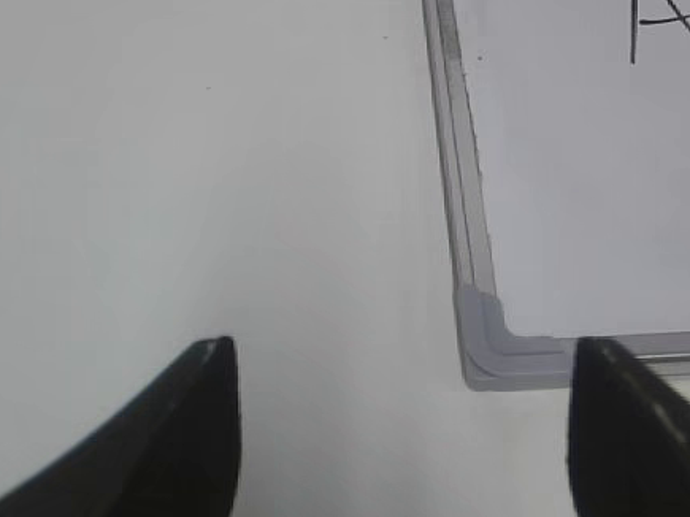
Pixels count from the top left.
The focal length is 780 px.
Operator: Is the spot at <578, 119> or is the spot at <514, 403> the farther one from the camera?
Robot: the spot at <578, 119>
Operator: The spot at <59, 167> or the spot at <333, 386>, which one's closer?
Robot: the spot at <333, 386>
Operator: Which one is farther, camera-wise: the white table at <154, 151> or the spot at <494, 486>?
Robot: the white table at <154, 151>
